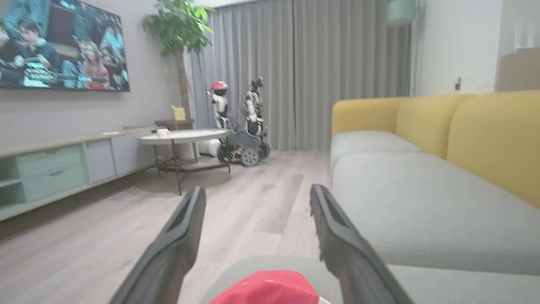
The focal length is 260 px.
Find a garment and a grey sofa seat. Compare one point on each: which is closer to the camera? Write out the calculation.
Garment: pixel (0, 55), depth ≈ 157.9 cm
Grey sofa seat: pixel (438, 220), depth ≈ 65.2 cm
Compare the depths: 65.2 < 157.9
Closer: grey sofa seat
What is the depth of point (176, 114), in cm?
305.6
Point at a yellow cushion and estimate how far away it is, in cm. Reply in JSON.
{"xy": [525, 134], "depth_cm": 85.2}
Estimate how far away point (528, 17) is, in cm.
138.1
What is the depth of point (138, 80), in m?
2.875
